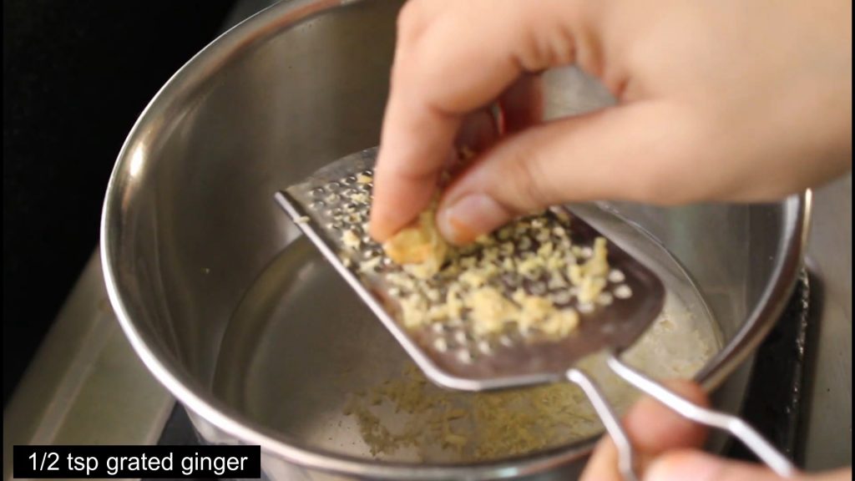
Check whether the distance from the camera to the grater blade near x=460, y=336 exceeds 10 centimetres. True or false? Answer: True.
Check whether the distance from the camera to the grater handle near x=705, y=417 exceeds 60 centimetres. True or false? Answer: False.
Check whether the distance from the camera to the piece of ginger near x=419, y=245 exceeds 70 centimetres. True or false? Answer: False.
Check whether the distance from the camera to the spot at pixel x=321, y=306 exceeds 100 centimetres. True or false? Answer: False.
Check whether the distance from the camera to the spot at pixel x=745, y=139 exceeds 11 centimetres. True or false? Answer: True.
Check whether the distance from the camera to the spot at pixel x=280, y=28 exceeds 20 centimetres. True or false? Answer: True.
